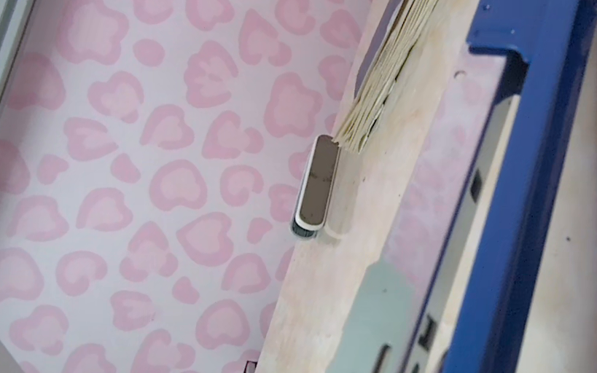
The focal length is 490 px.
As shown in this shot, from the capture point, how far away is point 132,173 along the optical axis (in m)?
0.74

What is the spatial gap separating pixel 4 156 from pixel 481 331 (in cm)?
75.3

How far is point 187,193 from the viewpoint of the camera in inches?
29.57

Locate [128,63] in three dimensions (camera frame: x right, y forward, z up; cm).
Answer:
(-21.0, 72.8, 15.3)

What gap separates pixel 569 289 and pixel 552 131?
0.04 meters

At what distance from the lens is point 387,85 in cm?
35.1

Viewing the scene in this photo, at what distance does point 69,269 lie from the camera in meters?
0.75

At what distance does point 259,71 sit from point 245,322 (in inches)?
13.60

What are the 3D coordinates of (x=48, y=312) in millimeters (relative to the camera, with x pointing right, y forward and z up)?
(-308, 752, -153)

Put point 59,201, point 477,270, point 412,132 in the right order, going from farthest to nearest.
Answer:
1. point 59,201
2. point 412,132
3. point 477,270

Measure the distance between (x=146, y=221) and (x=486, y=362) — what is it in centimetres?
70.7

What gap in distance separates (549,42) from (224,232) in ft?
2.25

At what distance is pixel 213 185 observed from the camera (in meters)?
0.75

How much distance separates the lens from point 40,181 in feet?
2.41

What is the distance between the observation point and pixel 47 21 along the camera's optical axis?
28.19 inches

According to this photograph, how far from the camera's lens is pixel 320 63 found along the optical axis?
74.7cm

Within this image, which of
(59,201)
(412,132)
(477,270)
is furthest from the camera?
(59,201)

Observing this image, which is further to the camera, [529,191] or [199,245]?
[199,245]

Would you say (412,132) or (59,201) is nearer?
(412,132)

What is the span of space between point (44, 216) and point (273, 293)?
1.010 feet

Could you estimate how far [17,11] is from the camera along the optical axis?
0.71 m

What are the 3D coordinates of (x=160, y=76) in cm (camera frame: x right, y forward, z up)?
(-17.2, 73.2, 14.0)
